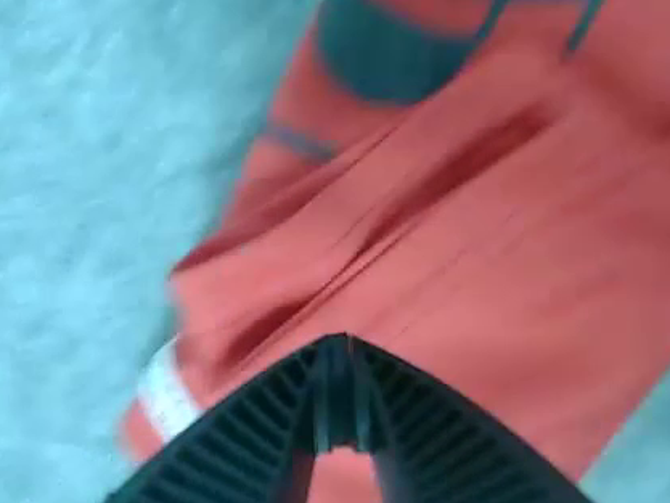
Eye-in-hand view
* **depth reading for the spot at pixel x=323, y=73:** 17.3 centimetres
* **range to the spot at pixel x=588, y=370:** 17.2 centimetres
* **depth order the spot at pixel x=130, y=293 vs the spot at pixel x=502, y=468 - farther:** the spot at pixel x=130, y=293
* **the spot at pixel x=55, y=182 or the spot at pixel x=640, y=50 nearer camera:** the spot at pixel x=640, y=50
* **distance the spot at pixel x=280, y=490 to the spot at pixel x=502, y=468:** 2.9 centimetres
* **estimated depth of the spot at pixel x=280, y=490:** 9.7 centimetres
